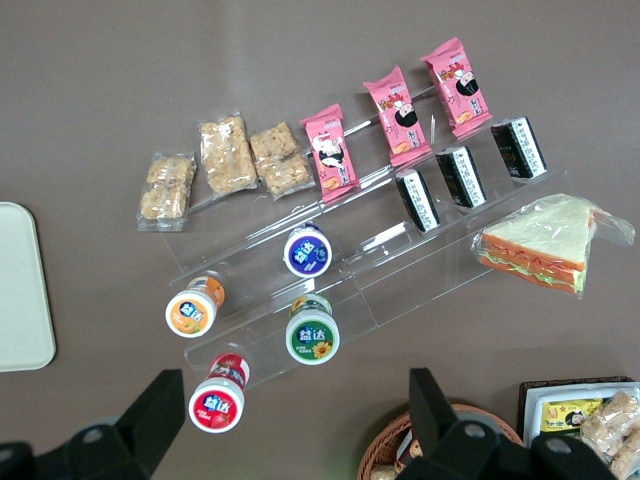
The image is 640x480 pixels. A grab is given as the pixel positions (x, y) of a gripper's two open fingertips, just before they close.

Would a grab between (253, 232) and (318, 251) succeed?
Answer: No

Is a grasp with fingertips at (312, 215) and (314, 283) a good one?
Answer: No

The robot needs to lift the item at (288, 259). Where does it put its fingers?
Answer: [[277, 251], [338, 248]]

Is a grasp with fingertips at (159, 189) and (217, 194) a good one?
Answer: No

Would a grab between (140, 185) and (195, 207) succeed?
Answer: Yes

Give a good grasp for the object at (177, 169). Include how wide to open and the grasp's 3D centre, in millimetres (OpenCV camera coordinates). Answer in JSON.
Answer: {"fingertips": [[138, 190], [196, 196]], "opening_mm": 86, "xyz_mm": [-231, -70, 566]}

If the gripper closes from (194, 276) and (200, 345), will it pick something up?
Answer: No

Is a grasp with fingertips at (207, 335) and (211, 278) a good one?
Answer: No

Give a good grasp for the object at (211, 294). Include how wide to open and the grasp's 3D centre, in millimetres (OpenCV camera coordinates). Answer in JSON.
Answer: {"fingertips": [[163, 304], [230, 308]], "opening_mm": 82, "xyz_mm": [-156, 81, 471]}

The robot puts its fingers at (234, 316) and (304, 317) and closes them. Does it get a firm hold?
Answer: No

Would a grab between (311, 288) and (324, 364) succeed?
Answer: Yes

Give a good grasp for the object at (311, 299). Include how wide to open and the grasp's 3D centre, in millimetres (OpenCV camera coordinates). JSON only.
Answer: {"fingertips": [[277, 330], [346, 325]], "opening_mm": 76, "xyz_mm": [-13, 96, 421]}

